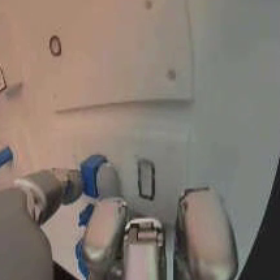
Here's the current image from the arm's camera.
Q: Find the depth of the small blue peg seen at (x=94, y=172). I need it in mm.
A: 118 mm
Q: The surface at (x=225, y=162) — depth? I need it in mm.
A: 100 mm
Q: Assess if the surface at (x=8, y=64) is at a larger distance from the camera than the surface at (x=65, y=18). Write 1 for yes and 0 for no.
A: 1
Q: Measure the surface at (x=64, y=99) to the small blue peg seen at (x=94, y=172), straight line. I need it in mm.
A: 53 mm
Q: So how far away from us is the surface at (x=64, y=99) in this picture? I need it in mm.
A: 130 mm
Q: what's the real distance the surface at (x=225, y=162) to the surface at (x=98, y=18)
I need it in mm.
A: 97 mm
